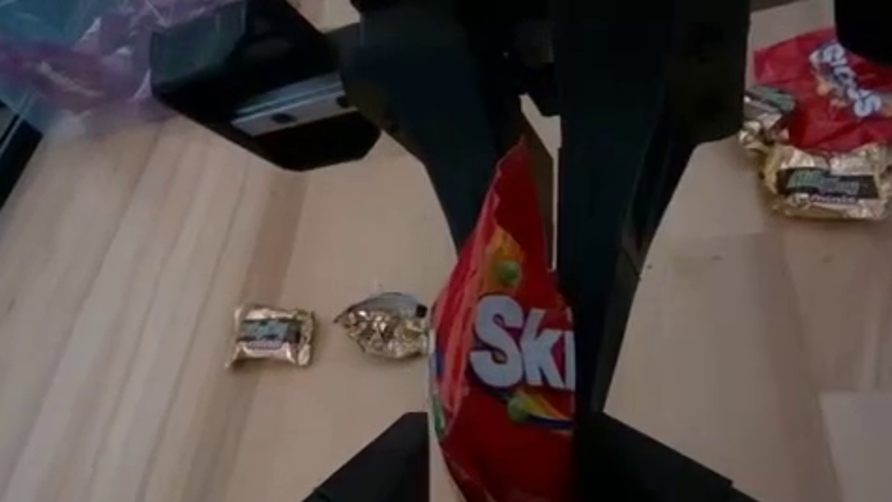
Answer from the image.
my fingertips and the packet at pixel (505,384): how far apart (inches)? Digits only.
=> 0.9
